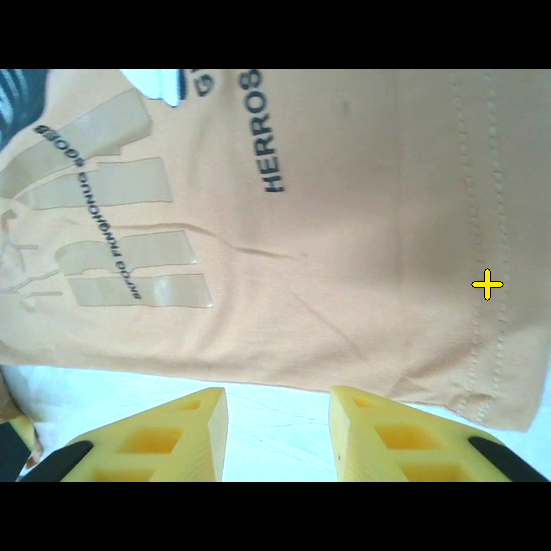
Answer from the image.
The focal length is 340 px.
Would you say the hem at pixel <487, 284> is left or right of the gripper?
Right

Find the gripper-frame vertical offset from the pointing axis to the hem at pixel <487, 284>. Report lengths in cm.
Up 2.6 centimetres

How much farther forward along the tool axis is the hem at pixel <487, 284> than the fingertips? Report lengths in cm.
Approximately 2.1 centimetres

